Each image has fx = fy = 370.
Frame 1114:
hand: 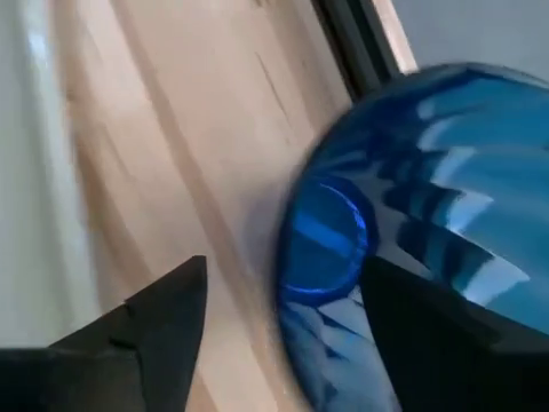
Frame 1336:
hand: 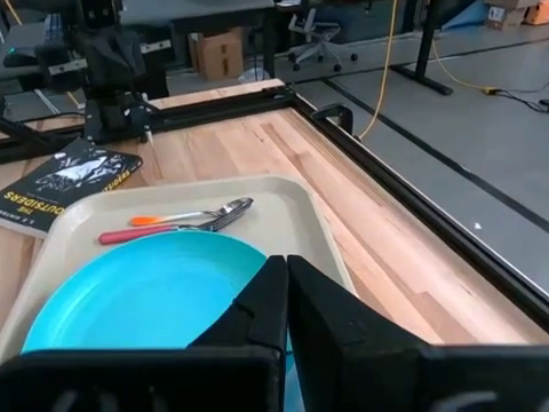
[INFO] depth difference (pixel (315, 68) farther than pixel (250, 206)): 277.0 cm.
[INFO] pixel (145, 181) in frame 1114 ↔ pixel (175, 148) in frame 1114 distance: 1.9 cm.
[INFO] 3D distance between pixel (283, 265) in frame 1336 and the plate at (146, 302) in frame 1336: 32.6 cm.
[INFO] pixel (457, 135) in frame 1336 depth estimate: 227.4 cm.
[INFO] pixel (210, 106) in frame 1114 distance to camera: 15.9 cm.
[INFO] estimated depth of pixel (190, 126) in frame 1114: 15.7 cm.
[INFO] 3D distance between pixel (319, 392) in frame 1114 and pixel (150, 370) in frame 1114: 12.6 cm.
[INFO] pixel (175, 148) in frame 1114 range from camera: 15.5 cm.
